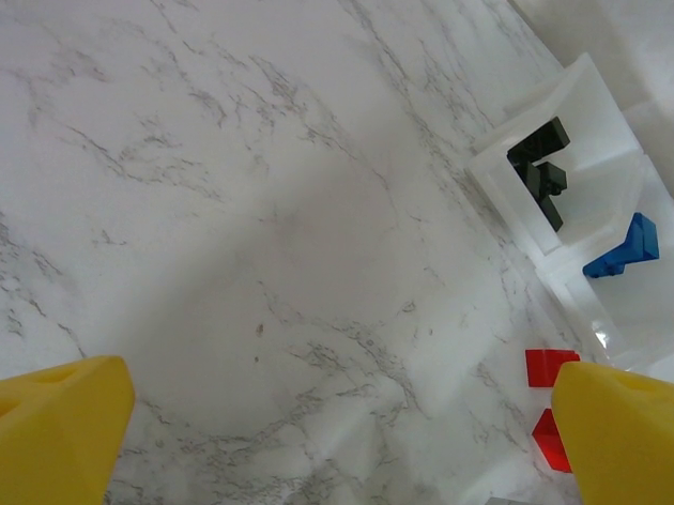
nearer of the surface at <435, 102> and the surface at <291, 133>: the surface at <291, 133>
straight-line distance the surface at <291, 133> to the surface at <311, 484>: 0.216m
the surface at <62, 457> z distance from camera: 0.074m
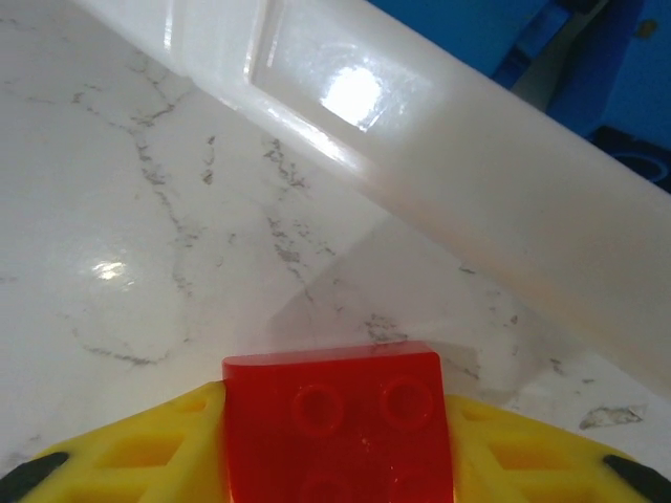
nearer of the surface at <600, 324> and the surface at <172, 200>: the surface at <600, 324>
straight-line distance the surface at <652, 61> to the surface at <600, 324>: 0.047m
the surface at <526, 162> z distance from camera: 0.062m
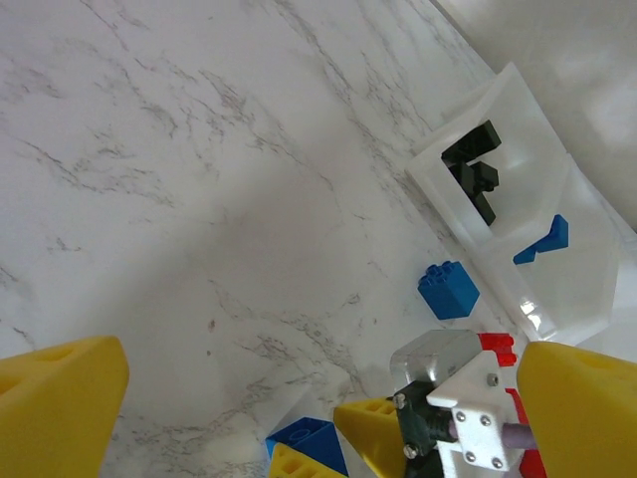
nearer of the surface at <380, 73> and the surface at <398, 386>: the surface at <398, 386>
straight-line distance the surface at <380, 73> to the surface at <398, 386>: 0.335m
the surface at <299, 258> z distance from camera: 0.287m
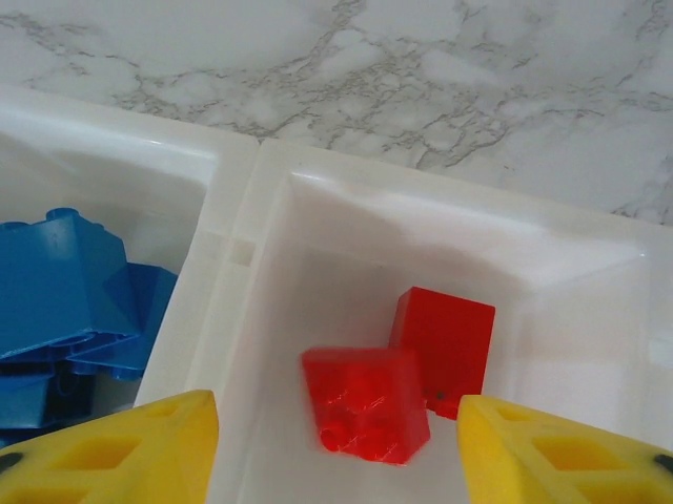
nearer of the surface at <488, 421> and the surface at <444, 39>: the surface at <488, 421>
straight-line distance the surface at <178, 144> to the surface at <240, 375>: 0.069m
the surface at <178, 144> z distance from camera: 0.120m
